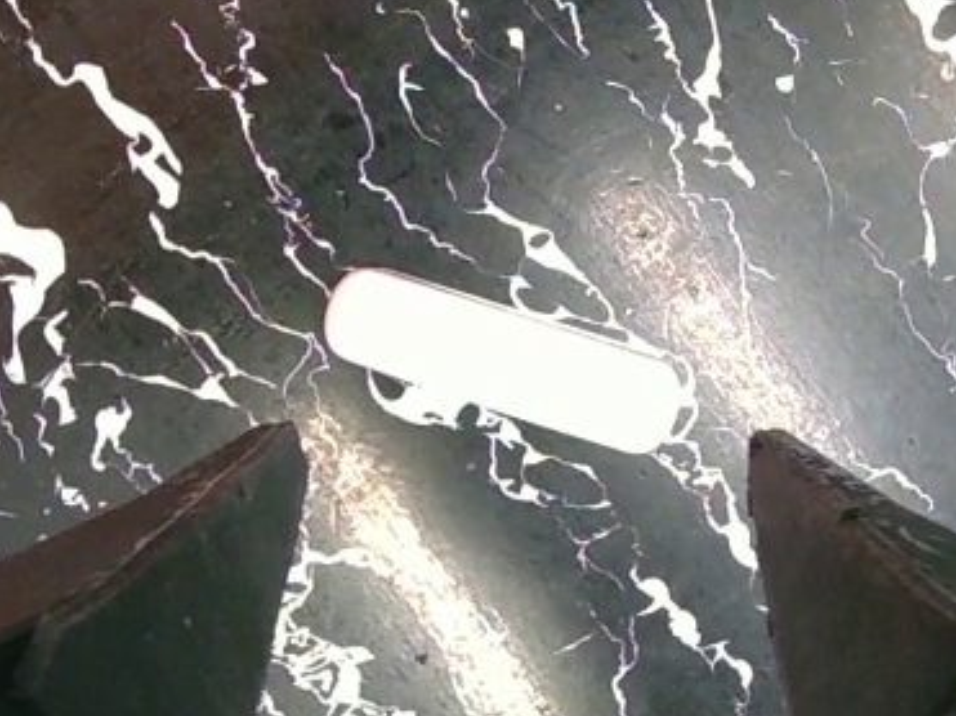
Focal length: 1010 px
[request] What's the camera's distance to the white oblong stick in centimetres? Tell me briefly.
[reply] 28.2 cm, roughly.
